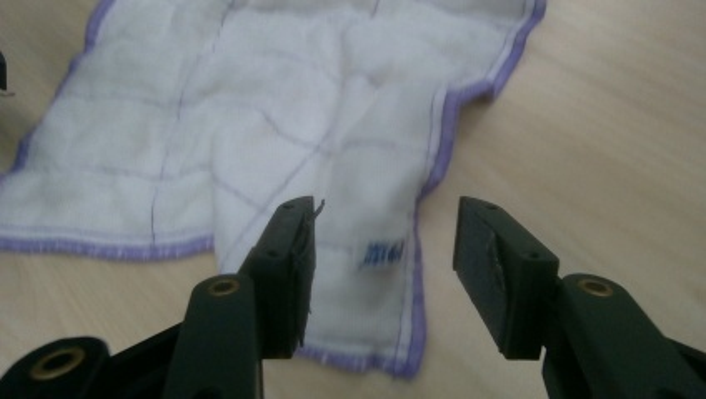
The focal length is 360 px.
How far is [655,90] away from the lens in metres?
0.188

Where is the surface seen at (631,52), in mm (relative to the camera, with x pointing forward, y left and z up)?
(201, -157, 83)

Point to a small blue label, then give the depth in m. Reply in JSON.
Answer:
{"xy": [383, 253], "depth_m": 0.152}

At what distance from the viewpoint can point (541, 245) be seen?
75 millimetres

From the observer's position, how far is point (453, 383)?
0.138 m

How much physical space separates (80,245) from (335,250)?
0.123m

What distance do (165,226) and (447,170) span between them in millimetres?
139

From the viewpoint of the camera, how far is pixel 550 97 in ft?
0.626

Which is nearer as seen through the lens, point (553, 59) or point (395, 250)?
point (395, 250)

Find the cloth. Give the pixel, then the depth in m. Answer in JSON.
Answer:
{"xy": [275, 107], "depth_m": 0.199}

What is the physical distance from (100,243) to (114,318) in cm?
3.8

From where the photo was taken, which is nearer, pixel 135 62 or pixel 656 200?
pixel 656 200

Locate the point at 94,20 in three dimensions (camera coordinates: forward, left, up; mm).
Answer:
(235, 169, 119)

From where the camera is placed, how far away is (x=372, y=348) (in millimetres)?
146

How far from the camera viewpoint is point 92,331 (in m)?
0.155

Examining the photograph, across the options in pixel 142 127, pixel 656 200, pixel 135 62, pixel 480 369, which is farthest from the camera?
pixel 135 62

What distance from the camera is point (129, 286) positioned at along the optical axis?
16.3cm

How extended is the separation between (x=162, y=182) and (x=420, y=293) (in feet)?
0.453

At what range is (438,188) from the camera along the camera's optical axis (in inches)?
6.85
